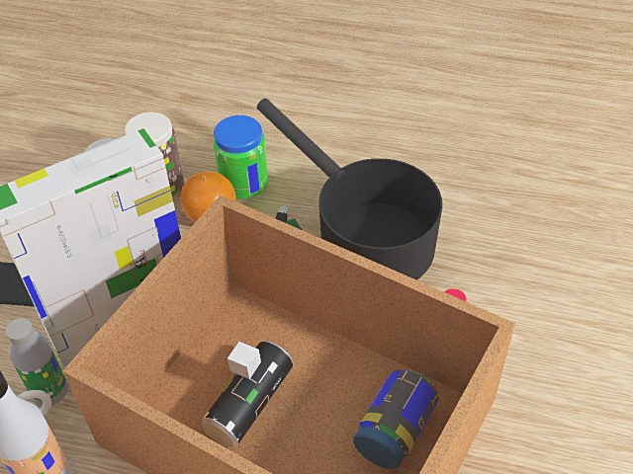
the box @ <89, 234> observed depth (cm):
100.4
far object the cube @ <244, 359> vs the pot @ <373, 204>:
pot
true distance the pot @ <373, 204> to the box @ <89, 234> (cm):
46.6
